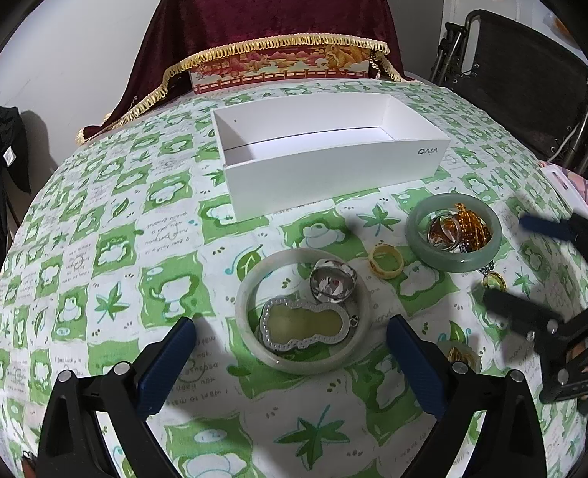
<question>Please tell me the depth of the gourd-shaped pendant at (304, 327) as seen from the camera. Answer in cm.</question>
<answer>~10.8 cm</answer>
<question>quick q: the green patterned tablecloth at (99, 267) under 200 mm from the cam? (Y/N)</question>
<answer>Y</answer>
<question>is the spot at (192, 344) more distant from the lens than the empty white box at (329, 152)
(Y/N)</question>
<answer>N</answer>
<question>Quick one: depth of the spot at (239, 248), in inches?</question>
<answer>~5.5 in</answer>
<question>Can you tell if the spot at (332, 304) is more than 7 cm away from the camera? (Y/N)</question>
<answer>Y</answer>
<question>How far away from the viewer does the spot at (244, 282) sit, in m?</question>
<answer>~0.121 m</answer>
